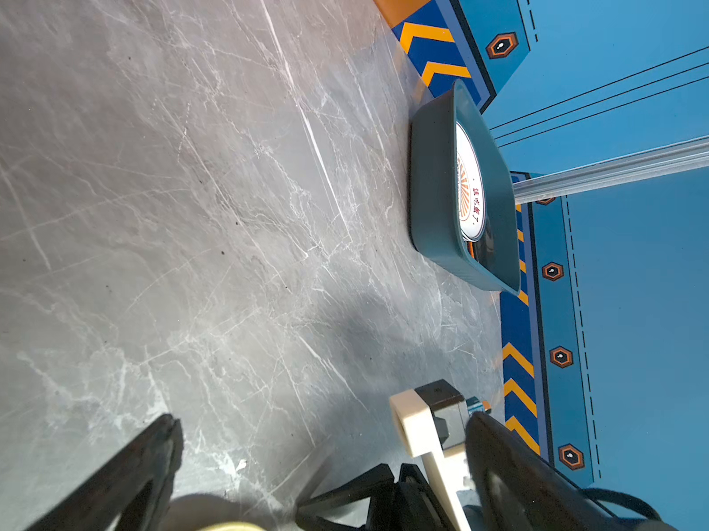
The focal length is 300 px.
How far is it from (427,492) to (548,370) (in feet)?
2.24

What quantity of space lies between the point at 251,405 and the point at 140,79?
0.681 feet

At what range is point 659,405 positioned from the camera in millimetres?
666

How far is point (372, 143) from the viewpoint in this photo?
1.203 feet

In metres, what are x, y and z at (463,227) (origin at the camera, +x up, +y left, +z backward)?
(0.054, -0.162, -0.472)

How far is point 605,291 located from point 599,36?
503mm

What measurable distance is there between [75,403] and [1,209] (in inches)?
3.49

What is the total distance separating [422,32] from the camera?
493 millimetres

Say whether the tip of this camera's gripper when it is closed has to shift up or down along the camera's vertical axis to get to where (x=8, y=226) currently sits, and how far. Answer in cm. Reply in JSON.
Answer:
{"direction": "up", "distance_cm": 6.5}

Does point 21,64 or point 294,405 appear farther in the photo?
point 294,405

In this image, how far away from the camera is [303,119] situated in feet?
0.89

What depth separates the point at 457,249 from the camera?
38.1cm

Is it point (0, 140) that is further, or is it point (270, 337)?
point (270, 337)

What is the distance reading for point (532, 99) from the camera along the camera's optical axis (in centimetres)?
61.6

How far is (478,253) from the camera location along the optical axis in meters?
0.63

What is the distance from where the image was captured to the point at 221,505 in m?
0.18

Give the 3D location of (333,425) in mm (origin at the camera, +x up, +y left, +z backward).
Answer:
(-135, 20, -271)

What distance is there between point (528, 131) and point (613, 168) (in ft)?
0.80

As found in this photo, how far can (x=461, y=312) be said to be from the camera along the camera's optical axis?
1.852 feet

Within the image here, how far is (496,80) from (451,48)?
115 mm

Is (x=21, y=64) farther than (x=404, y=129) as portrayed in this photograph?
No

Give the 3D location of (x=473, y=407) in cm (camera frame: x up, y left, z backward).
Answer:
(-9.2, -8.1, -21.7)

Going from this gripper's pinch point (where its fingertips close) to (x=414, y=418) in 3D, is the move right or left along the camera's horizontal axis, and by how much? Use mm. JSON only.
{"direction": "right", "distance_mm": 48}

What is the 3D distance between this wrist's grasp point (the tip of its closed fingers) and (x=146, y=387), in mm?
120

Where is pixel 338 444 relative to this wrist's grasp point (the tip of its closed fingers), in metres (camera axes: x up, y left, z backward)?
(-0.103, 0.005, -0.178)

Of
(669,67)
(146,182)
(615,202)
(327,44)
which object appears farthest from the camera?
(615,202)

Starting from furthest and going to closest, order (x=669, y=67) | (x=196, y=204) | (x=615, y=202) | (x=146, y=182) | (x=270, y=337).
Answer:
1. (x=615, y=202)
2. (x=669, y=67)
3. (x=270, y=337)
4. (x=196, y=204)
5. (x=146, y=182)
